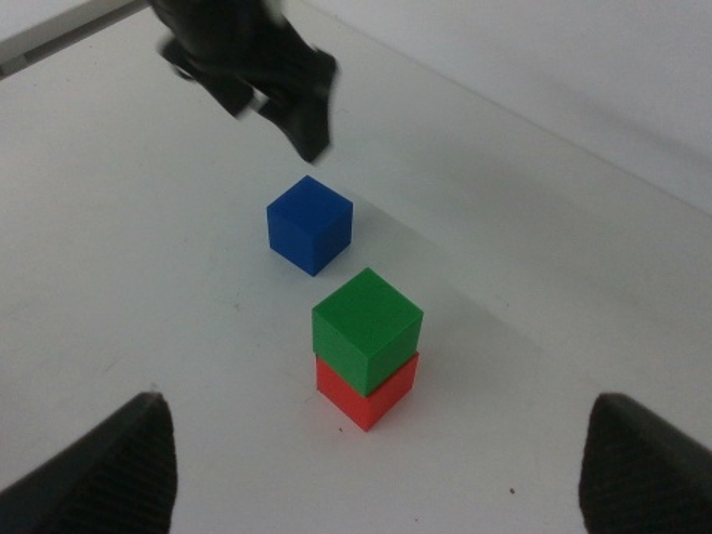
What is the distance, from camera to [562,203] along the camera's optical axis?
648 millimetres

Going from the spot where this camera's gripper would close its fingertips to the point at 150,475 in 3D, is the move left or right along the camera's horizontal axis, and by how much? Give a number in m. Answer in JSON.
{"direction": "left", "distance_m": 0.035}

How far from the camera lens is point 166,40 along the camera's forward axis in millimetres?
400

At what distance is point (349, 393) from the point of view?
455 millimetres

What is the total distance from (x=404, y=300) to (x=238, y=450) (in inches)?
6.25

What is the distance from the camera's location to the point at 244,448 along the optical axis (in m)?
0.462

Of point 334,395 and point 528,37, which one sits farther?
point 528,37

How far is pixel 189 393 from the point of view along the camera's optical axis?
0.485m

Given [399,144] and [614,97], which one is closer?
[614,97]

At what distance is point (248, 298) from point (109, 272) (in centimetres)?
11.8

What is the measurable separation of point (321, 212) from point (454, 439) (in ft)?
0.664

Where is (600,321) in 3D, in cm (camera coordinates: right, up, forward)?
(20.1, -4.5, 56.2)

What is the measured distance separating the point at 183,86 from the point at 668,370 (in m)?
0.535

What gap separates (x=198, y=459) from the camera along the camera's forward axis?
1.491 feet

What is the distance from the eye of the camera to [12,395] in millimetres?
475

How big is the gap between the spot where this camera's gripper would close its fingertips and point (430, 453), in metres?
0.369

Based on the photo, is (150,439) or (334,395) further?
(334,395)

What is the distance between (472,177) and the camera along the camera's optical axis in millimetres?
658

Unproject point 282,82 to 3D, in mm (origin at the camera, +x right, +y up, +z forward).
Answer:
(-42, 106, 384)

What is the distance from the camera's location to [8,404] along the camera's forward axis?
471 mm

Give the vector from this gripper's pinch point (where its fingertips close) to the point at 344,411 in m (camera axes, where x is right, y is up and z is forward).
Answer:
(-0.011, -0.071, 0.361)

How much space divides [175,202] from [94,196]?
73 millimetres

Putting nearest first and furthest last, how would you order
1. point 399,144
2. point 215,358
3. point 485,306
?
point 215,358 → point 485,306 → point 399,144

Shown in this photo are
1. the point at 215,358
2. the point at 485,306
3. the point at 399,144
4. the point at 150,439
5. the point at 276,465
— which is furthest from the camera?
the point at 399,144

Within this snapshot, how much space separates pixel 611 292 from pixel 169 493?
53.1 cm

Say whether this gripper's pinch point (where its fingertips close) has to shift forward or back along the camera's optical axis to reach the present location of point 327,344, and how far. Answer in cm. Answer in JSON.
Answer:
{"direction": "forward", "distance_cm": 31.6}

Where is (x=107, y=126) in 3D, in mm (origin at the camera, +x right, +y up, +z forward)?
(-245, 138, 655)
